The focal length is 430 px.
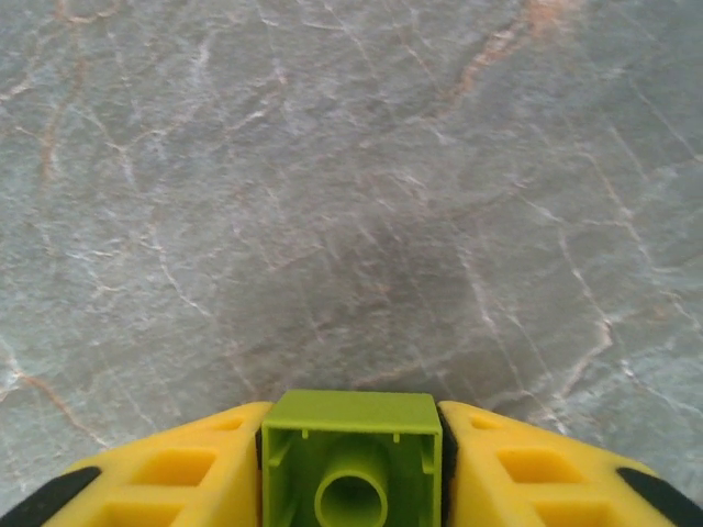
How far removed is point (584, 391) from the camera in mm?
93

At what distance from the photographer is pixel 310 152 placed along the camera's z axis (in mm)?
98

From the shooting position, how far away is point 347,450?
7.8cm

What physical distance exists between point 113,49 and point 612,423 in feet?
0.472

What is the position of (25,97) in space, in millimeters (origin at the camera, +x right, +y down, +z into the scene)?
(-82, -40, 105)

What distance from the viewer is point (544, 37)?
0.306 ft

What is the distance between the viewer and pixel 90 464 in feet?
0.210

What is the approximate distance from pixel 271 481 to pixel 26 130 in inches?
4.02

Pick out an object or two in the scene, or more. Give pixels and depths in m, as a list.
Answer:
- lime green brick [352, 415]: 0.079 m

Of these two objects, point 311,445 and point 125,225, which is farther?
point 125,225

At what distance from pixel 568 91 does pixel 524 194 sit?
0.024 metres

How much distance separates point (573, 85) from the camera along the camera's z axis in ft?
0.304

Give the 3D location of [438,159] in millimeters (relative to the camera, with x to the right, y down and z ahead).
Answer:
(18, -22, 96)

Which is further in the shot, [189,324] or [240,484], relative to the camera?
[189,324]

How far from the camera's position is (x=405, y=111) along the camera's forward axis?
96mm

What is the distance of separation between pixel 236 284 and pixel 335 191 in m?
0.032

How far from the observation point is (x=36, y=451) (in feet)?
0.346

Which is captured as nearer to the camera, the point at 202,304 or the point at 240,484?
the point at 240,484
